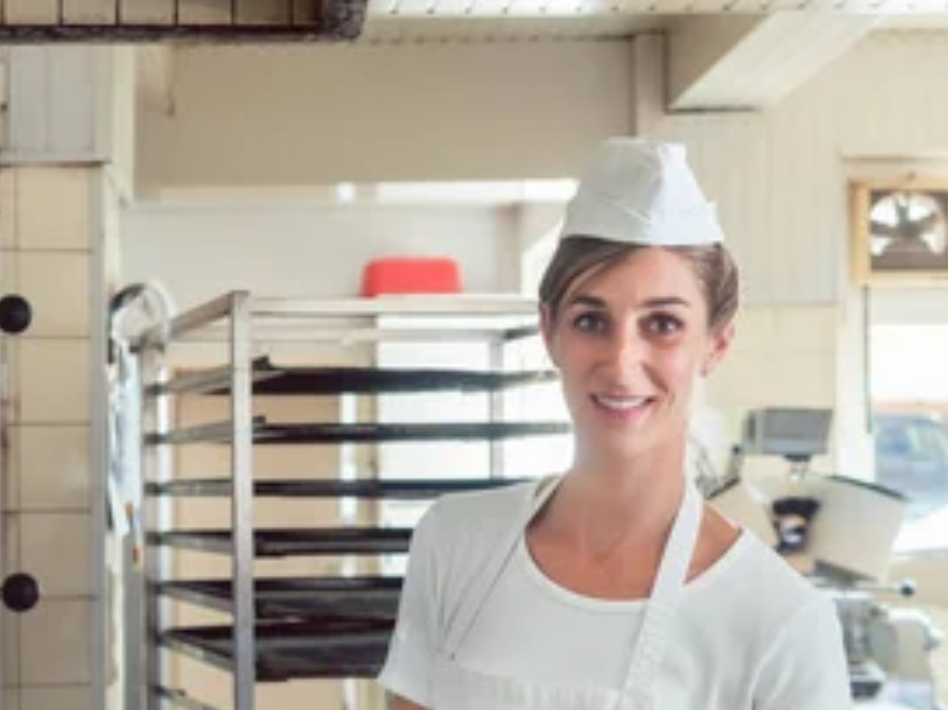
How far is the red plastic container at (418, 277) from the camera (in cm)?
651.6
